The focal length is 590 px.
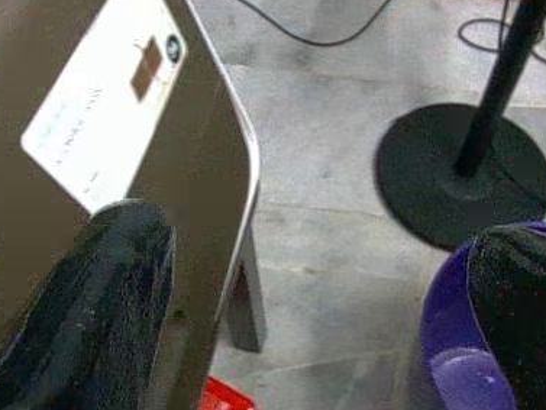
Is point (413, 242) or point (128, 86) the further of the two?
point (413, 242)

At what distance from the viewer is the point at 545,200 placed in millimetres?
936

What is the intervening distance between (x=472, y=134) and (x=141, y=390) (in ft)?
2.83

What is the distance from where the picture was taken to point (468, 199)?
935 mm

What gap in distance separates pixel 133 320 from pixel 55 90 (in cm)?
13.6

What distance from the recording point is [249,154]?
354 mm

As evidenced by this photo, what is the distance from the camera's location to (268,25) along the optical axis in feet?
3.79

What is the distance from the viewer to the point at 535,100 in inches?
41.89

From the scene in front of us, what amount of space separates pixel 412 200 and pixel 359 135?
0.525 feet

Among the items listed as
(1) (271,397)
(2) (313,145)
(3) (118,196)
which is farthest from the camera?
(2) (313,145)

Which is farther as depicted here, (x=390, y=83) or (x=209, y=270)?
(x=390, y=83)

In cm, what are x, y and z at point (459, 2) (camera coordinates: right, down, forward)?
(38.6, -41.9, 119.9)

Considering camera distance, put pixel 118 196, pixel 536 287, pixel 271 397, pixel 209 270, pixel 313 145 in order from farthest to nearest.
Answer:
pixel 313 145, pixel 271 397, pixel 209 270, pixel 118 196, pixel 536 287

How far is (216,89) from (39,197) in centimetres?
13.6

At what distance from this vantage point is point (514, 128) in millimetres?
1004

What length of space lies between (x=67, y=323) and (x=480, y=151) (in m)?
0.90

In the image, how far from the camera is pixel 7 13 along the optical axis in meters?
0.18

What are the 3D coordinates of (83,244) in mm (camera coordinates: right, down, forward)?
(-26, 5, 82)

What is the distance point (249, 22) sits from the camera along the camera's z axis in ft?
3.80

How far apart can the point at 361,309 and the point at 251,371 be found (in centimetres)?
18.6

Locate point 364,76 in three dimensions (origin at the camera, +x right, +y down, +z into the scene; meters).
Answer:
(0.171, -0.241, 1.093)

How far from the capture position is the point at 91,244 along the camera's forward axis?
0.266ft

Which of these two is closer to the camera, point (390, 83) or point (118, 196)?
point (118, 196)
